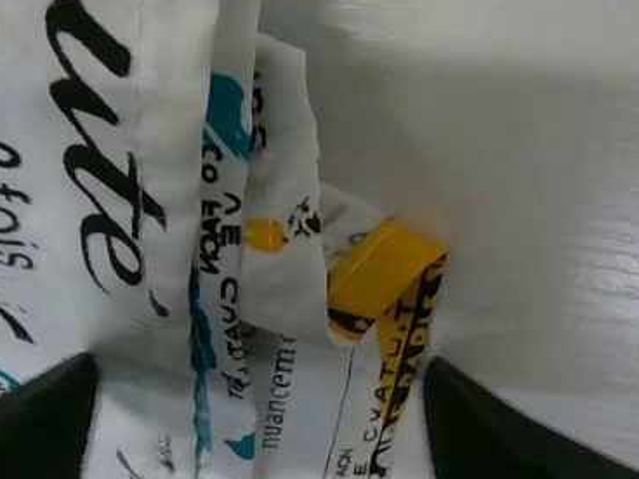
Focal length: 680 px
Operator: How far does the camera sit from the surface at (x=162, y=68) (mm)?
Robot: approximately 92 millimeters
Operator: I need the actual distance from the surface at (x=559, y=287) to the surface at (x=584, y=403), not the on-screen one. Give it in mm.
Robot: approximately 29 millimeters
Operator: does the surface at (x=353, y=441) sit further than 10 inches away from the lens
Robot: no
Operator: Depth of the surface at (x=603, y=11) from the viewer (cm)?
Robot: approximately 11.2 centimeters
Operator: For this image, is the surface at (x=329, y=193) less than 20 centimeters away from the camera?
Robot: yes
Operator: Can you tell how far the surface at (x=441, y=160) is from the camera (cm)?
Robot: approximately 12.8 centimeters
